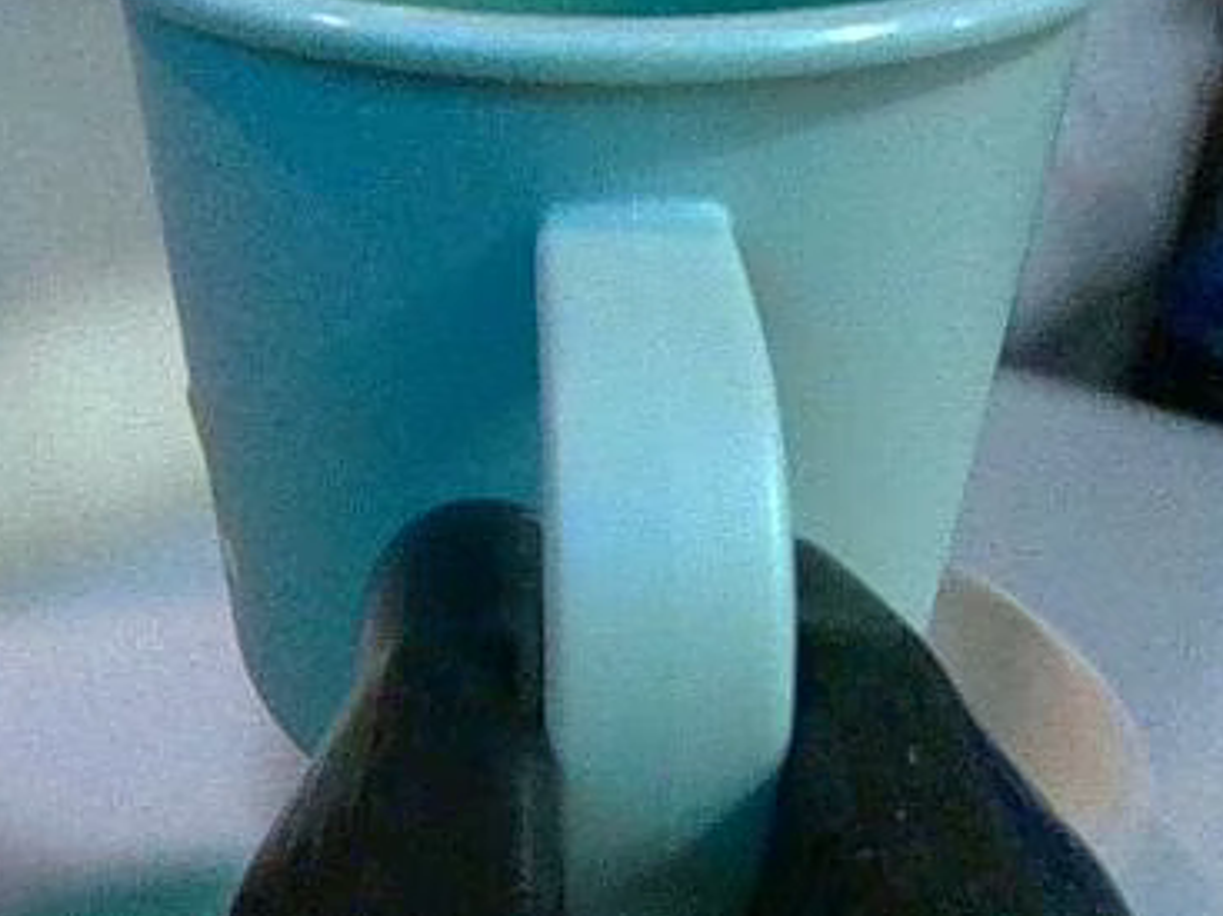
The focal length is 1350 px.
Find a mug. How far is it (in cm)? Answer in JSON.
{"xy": [601, 134], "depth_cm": 8.7}
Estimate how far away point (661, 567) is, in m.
0.066
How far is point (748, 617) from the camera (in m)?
0.066
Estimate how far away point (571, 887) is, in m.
0.071
